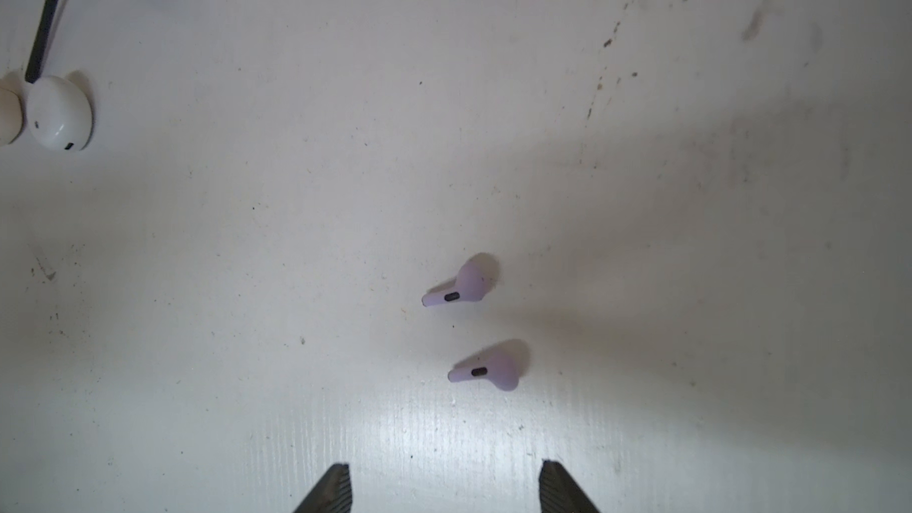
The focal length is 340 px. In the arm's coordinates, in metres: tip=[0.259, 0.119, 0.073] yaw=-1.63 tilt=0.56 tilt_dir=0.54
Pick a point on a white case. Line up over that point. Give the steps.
White case: pixel (60, 119)
Where the gripper would land: (488, 405)
Gap right in the image ≈ -0.310 m
Gap up in the image ≈ 0.165 m
Image right, in the arm's axes = (cos(yaw), sin(yaw)) = (cos(-1.63), sin(-1.63)) = (-0.059, -0.998)
Image up, in the arm's axes = (-sin(yaw), cos(yaw)) = (0.998, -0.059)
Move = gap right × image right + gap up × image up = -0.310 × (-0.059, -0.998) + 0.165 × (0.998, -0.059) = (0.183, 0.300) m
Target = tip + move = (0.259, 0.119) + (0.183, 0.300) = (0.442, 0.419) m
Distance to move = √(0.183² + 0.300²) = 0.351 m
Already lined up (within 0.02 m)? 0.351 ≥ 0.02, so no
